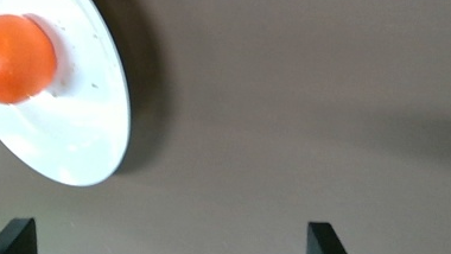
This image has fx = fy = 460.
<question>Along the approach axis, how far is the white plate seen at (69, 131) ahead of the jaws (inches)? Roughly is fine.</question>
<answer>9 inches</answer>
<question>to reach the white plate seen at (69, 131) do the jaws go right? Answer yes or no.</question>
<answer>no</answer>
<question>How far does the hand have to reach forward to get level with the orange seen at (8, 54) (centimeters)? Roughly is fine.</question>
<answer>18 centimeters</answer>
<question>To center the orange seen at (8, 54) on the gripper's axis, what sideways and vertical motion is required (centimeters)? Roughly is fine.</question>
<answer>13 centimeters left / 5 centimeters up</answer>
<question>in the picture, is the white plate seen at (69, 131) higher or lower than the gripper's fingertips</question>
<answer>higher</answer>
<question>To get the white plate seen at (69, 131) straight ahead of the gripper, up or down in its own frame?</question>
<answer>down</answer>
